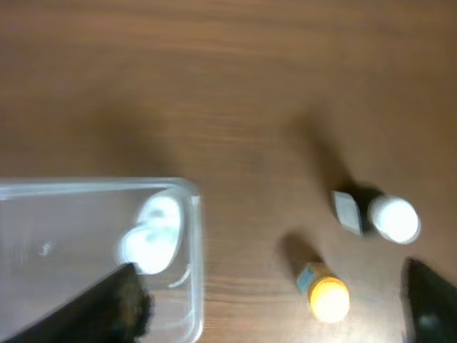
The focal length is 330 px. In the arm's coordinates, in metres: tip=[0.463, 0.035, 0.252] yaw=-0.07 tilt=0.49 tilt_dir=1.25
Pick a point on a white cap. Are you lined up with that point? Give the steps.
White cap: at (393, 216)
Going straight down, the gripper lands at: (229, 204)
Error right in the picture: about 0.124 m
Error up in the picture: about 0.000 m
Picture right, in the arm's axes = (cos(yaw), sin(yaw)) = (cos(-0.07), sin(-0.07)) = (0.998, -0.070)
Picture up, in the arm's axes = (-sin(yaw), cos(yaw)) = (0.070, 0.998)
Move = error right * picture right + error up * picture up = 0.124 * (0.998, -0.070) + 0.000 * (0.070, 0.998) = (0.124, -0.009) m
Goal = tip + move = (0.463, 0.035) + (0.124, -0.009) = (0.587, 0.026) m
Distance to move = sqrt(0.124^2 + (-0.009)^2) = 0.124 m
Lined up (within 0.02 m)? 0.124 >= 0.02, so no
